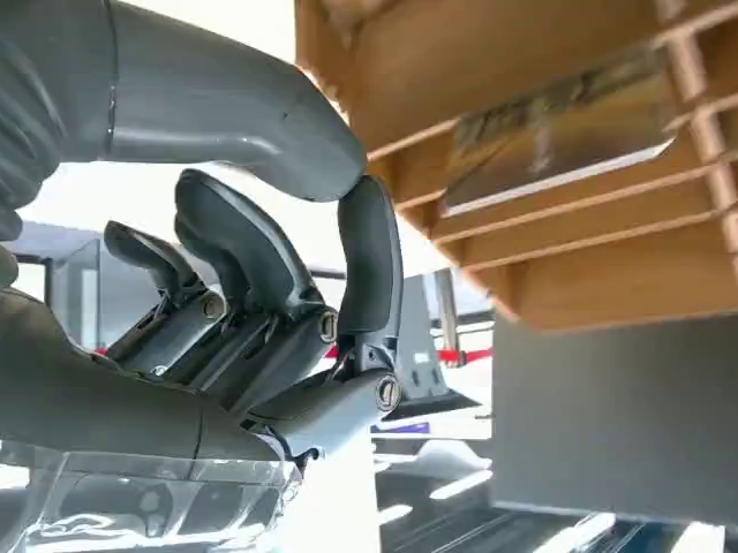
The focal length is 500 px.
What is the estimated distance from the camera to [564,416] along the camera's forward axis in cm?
30.3

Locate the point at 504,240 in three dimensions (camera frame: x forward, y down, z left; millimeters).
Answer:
(214, -15, -57)

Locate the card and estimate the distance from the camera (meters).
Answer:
(560,131), 0.123 meters

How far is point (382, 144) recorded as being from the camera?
0.549 feet

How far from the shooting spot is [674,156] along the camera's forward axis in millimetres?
157

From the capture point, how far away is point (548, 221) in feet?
0.665

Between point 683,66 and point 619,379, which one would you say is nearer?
point 683,66

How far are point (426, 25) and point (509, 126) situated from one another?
53mm

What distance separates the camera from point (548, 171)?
0.388 feet

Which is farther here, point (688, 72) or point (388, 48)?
point (388, 48)

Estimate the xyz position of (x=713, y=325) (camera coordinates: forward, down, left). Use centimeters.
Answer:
(26.2, 2.6, -17.9)

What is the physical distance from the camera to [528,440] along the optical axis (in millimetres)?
314

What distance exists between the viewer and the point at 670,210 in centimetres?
17.6

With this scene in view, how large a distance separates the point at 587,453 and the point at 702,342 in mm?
87

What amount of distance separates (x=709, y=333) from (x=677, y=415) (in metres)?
0.046

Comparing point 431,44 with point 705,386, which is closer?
point 431,44

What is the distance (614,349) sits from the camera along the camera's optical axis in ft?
0.963

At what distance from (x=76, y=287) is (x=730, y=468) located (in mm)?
3416
